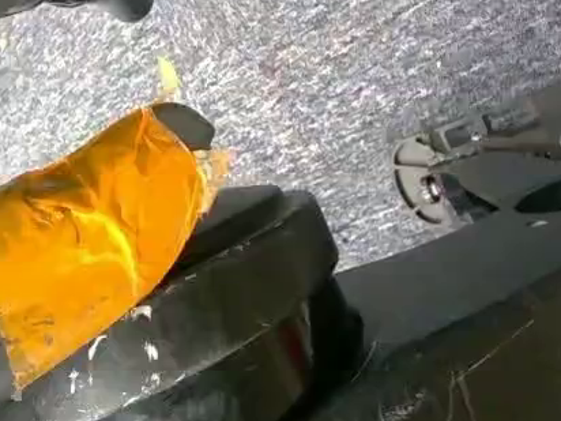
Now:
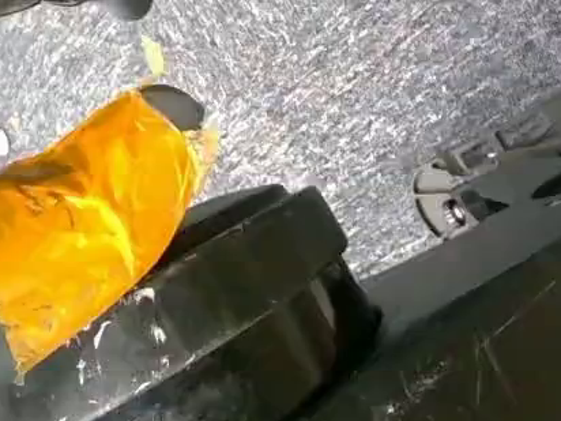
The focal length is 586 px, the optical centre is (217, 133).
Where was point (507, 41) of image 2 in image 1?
[508, 25]
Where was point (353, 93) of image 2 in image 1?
[348, 57]
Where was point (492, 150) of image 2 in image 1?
[476, 133]
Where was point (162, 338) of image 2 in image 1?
[155, 355]
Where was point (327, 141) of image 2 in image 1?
[315, 101]
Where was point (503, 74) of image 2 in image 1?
[499, 57]
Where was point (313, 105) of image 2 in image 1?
[306, 64]
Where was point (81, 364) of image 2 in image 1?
[73, 374]
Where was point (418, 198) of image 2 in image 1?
[397, 169]
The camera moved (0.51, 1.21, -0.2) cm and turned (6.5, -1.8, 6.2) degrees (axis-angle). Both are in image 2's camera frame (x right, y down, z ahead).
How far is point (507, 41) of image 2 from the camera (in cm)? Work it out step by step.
In image 1: (508, 25)
Lens distortion: small
With the camera's turn undone = (508, 25) rotated by (-6.5, 1.8, -6.2) degrees = (516, 60)
Disparity in y = 60 - 41 = 19 px
Pixels from centre = 60 - 133 = -73 px
Depth = (focal length · move down - pixels from centre · move ahead) / disparity = (586 · 1.21 - (-73) · (-0.2)) / 19 = (709.06 - 14.6) / 19 = 694.46 / 19 = 36.6 cm
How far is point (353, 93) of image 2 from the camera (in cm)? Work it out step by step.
In image 1: (348, 57)
Lens distortion: small
With the camera's turn undone = (348, 57) rotated by (-6.5, 1.8, -6.2) degrees = (361, 109)
Disparity in y = 109 - 93 = 16 px
Pixels from centre = 109 - 133 = -24 px
Depth = (focal length · move down - pixels from centre · move ahead) / disparity = (586 · 1.21 - (-24) · (-0.2)) / 16 = (709.06 - 4.8) / 16 = 704.26 / 16 = 44.0 cm
